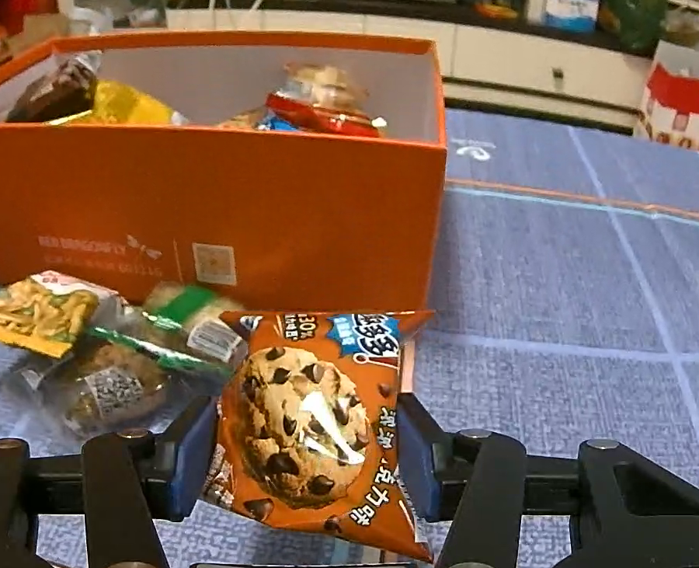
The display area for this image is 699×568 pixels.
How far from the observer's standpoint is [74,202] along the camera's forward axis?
0.254 m

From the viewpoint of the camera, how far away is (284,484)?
12.1 centimetres

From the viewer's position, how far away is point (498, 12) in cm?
140.2

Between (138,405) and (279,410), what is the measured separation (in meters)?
0.121

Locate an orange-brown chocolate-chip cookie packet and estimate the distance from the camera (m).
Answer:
(312,431), 0.127 m

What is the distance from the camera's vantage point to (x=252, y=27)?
1.472m

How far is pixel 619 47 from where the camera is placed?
131.1cm

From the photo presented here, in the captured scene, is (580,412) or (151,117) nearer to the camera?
(580,412)

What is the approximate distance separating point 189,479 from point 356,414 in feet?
0.148

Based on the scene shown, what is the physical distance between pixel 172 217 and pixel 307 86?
0.351ft

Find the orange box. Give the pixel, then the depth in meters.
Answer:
(180, 221), 0.255 meters

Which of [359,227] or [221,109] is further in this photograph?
[221,109]

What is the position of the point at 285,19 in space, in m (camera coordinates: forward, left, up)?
(1.440, 0.164, 0.711)

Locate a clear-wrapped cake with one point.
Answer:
[110,392]

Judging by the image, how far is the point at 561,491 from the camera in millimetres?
84

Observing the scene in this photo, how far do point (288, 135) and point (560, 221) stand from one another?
0.234 meters

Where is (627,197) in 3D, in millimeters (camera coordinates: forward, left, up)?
(418, -221, 67)

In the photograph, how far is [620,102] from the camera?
1.398m

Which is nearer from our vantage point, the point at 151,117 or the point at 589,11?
the point at 151,117

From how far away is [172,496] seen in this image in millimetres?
89
